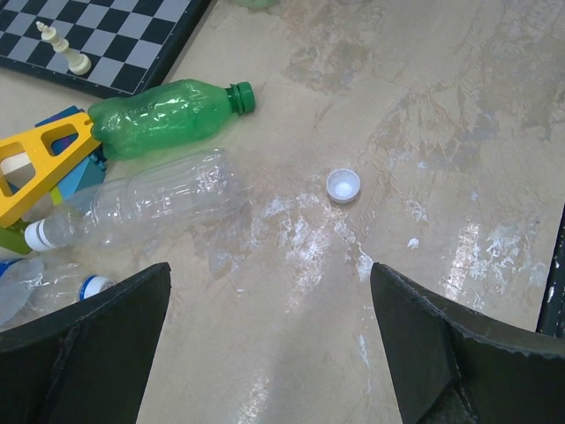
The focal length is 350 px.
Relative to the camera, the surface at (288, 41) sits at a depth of 40.0 cm.
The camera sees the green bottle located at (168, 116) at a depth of 33.2 cm.
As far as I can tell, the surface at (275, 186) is 34.4 cm from the camera.
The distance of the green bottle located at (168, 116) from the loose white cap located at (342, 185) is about 18.1 cm.
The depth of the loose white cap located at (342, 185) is 32.2 cm.
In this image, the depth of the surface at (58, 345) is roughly 7.5 cm.
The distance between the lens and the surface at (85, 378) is 8.5 cm.
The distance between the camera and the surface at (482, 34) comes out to 35.9 cm.
